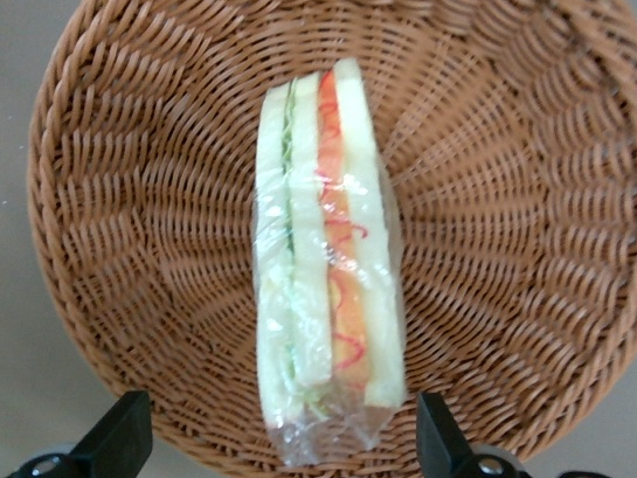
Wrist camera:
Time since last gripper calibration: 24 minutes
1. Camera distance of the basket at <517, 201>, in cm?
23.2
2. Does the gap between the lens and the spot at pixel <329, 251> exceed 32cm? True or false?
False
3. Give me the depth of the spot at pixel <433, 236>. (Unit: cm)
24.5
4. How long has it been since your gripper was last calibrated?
It has been 24 minutes since my gripper was last calibrated.
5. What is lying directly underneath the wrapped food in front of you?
A woven wicker basket
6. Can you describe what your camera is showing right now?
A plastic-wrapped sandwich with white bread and green and orange fillings lies in a round brown wicker basket, with my two black gripper fingers at the bottom edge of the view.
